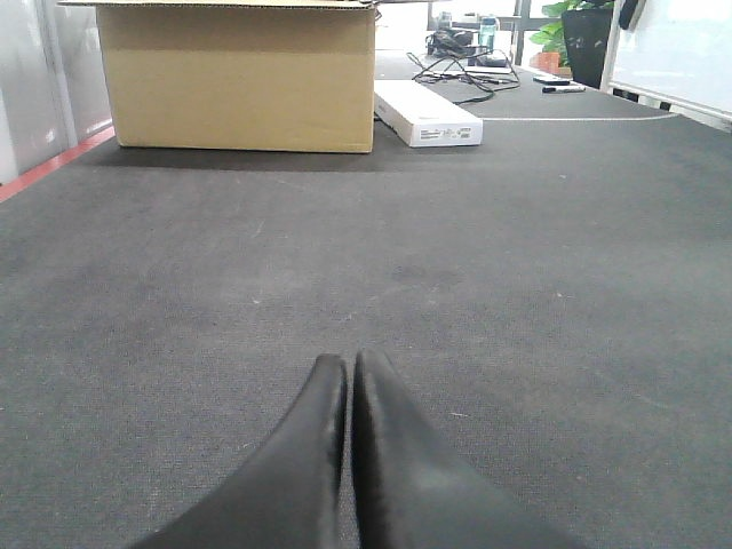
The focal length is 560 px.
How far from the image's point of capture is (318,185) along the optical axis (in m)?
0.84

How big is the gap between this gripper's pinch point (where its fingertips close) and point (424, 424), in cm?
3.5

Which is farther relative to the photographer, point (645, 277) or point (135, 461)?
point (645, 277)

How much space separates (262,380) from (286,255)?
0.22 m

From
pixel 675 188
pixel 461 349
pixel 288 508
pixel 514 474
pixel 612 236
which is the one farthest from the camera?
pixel 675 188

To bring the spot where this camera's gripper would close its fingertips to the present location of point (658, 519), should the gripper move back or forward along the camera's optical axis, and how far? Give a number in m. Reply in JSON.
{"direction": "forward", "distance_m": 0.182}

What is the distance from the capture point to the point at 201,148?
3.363ft

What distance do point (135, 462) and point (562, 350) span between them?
1.034 feet

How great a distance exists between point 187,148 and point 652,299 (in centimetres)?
80.2

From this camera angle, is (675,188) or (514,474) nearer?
(514,474)

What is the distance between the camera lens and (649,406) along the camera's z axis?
387 mm

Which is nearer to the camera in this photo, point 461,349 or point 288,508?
point 288,508

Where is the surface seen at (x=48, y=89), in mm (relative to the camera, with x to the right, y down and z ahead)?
(-552, -286, 1027)

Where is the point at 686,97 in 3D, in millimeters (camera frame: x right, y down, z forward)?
(818, -373, 1416)

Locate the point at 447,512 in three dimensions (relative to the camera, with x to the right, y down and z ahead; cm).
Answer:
(1.1, 3.0, 6.5)

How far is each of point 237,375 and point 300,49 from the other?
68.1 cm

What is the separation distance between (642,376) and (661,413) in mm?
41

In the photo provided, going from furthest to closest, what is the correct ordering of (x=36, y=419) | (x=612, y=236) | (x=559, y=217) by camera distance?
(x=559, y=217) → (x=612, y=236) → (x=36, y=419)

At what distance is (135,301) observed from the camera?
0.51 meters

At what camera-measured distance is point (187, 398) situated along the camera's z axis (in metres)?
0.39

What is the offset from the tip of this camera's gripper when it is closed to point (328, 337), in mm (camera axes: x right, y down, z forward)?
(-22, 43, 339)

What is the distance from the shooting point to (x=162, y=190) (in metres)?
0.81

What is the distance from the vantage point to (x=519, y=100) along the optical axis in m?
1.60

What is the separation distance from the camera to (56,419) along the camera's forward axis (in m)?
0.37

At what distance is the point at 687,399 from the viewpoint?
394mm

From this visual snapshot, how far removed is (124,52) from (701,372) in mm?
933

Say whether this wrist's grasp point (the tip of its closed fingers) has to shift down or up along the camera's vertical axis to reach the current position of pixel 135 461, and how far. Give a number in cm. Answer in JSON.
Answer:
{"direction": "down", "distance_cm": 9.5}
